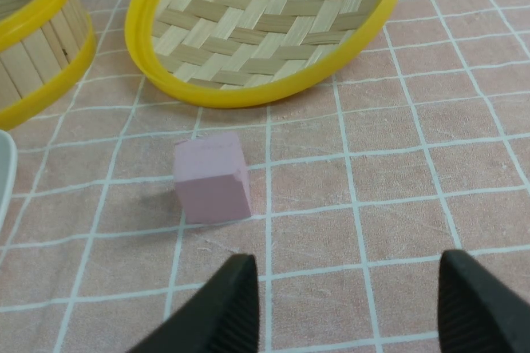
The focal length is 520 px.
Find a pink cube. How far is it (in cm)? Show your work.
Location: (212, 177)
Opposite edges: (202, 137), (220, 222)
Size in the image = √((220 - 202)² + (222 - 137)²) = 87 px
True size ≈ 4.8 cm
Depth = focal length × true size / size in the image = 520 × 4.8 / 87 = 28.7 cm
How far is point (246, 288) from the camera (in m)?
0.104
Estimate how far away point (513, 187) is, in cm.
29.1
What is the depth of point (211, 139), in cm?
29.0
